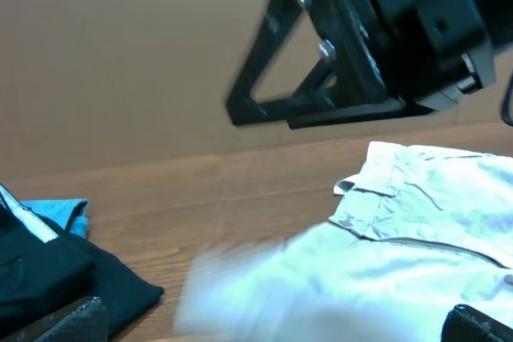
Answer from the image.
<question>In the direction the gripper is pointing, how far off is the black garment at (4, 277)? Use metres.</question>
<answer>0.141 metres</answer>
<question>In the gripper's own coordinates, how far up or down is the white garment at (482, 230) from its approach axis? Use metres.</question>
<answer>Down 0.114 metres</answer>
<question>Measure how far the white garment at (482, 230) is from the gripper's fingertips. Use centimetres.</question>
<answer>32.1 centimetres</answer>
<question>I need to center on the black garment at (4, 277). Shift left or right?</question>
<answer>Left</answer>
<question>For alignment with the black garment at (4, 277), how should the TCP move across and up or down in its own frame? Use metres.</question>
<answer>Left 0.207 metres, down 0.104 metres</answer>
